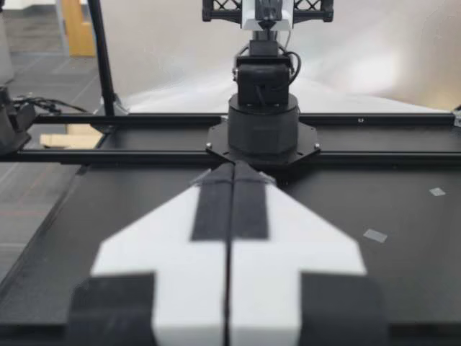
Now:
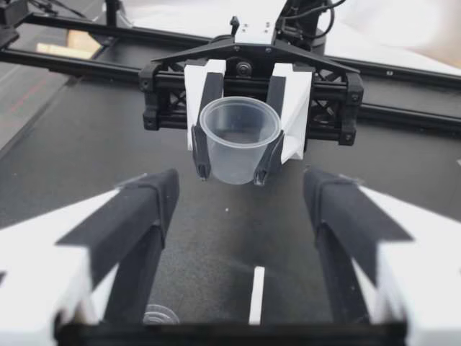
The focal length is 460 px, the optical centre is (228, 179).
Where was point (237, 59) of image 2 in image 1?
moved
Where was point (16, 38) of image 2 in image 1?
[29, 139]
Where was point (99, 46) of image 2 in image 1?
[101, 135]
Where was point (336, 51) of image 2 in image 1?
[310, 108]
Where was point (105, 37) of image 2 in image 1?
[106, 126]
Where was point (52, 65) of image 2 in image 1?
[63, 159]
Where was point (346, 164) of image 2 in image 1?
[331, 208]
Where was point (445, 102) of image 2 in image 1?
[414, 139]
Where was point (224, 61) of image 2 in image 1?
moved
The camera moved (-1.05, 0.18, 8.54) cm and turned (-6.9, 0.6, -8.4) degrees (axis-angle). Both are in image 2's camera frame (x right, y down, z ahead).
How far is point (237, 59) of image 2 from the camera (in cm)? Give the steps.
Match in image 1: it moved, so can't triangulate
Estimated depth ~ 30.6 cm
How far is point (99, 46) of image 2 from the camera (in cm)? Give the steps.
Match in image 1: (101, 135)
Lens distortion: small
With the camera's turn undone = (101, 135) rotated by (6.9, -0.6, 8.4) degrees = (105, 59)
Shift in y = 59 - 46 = 13 px
Pixels from centre = 59 - 179 = -120 px
Depth = (focal length * move down - pixels from centre * move ahead) / shift = (460 * 0.18 - (-120) * 8.54) / 13 = (82.8 - (-1024.8)) / 13 = 1107.6 / 13 = 85.2 cm
